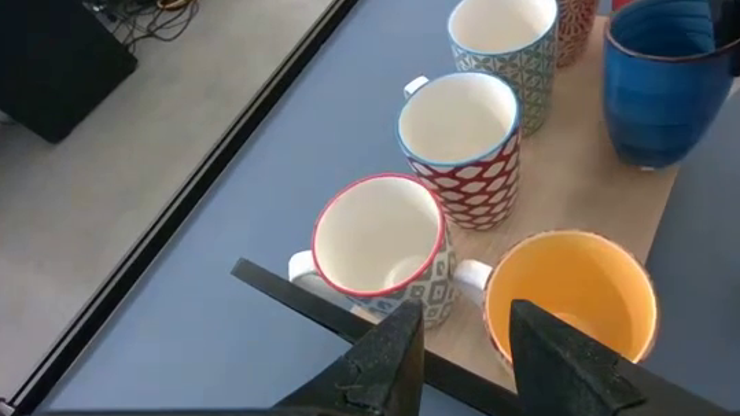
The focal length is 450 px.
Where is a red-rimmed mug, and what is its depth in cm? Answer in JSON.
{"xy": [383, 250], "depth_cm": 33.2}
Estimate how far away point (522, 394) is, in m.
0.093
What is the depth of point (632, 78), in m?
0.286
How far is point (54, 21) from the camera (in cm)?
181.5
